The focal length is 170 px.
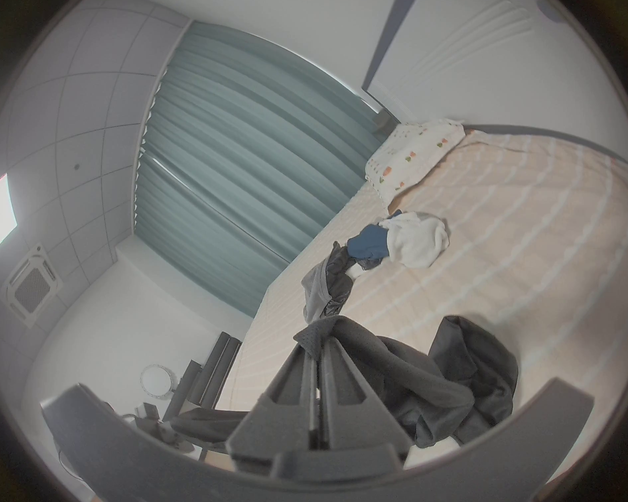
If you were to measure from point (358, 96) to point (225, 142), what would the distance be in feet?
4.164

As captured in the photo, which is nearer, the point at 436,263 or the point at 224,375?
the point at 436,263

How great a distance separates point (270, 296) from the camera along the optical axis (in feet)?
4.964

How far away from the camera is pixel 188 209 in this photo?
1811mm

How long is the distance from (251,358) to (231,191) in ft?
5.079

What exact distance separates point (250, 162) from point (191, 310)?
242.5cm

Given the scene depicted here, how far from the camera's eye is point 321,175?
1.465m

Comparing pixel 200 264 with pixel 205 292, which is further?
pixel 205 292

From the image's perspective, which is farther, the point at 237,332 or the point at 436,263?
the point at 237,332

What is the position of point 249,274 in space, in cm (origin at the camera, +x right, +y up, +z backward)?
(-87.0, -31.6, -224.1)

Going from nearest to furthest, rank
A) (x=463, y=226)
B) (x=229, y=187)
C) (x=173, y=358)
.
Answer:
(x=463, y=226) < (x=229, y=187) < (x=173, y=358)

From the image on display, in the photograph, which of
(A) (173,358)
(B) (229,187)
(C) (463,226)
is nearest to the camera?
(C) (463,226)

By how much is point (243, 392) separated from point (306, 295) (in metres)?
0.702

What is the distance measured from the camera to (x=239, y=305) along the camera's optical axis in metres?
2.737

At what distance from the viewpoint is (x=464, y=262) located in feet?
0.874

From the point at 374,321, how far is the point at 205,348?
3.114 m

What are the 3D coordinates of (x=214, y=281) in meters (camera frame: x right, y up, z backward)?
(-1.583, -0.481, -2.478)

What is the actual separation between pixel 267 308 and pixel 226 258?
119.5 centimetres

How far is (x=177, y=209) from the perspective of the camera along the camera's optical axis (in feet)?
6.006

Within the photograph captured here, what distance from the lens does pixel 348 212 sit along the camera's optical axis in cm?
108.4

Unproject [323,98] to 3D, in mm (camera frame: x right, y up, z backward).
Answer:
(81, 1245, -1114)

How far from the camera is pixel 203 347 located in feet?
7.588

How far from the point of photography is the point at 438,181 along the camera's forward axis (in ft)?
1.515
